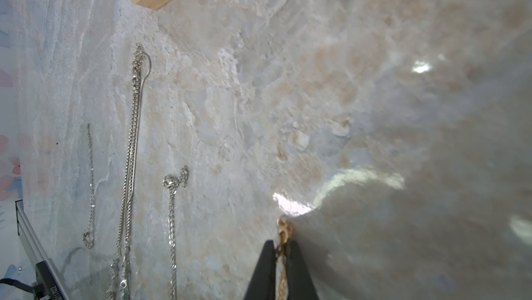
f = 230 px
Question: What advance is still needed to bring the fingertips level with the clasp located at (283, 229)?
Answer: 0.006 m

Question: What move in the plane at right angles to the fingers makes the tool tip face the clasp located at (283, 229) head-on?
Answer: 0.001 m left, then 0.005 m up

